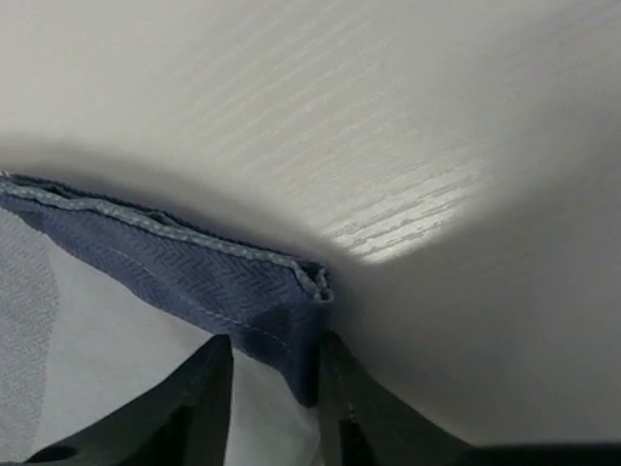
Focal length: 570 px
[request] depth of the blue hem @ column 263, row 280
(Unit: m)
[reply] 0.138 m.
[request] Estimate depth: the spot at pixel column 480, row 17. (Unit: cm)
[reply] 11.9 cm.
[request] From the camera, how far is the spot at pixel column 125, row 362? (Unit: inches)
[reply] 7.1 in.
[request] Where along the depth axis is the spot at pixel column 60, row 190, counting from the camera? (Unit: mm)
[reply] 170 mm.
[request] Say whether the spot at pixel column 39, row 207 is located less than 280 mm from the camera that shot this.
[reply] Yep.
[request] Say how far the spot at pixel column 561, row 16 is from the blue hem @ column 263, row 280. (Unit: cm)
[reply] 8.4 cm.
